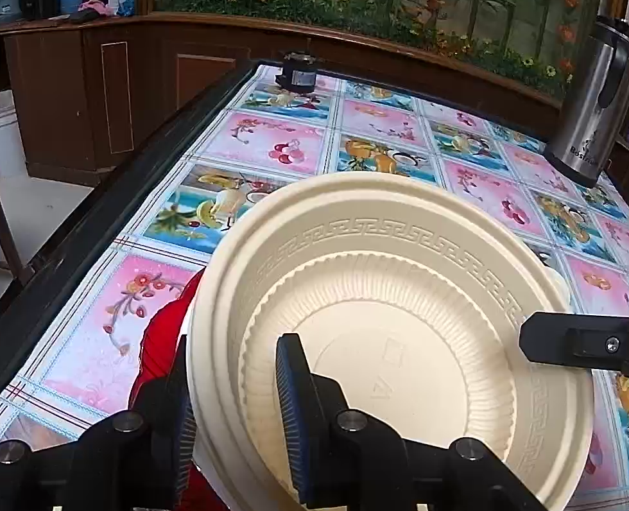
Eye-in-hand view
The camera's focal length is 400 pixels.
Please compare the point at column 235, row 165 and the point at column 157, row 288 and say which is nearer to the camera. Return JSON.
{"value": "point at column 157, row 288"}
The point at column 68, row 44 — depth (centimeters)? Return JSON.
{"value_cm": 109.2}
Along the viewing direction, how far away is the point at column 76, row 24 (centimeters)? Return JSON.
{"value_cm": 106.2}
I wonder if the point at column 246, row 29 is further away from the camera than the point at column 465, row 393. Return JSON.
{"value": true}
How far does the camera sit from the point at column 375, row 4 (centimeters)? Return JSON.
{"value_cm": 121.2}
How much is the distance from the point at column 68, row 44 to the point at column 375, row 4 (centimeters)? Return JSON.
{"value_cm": 113.6}
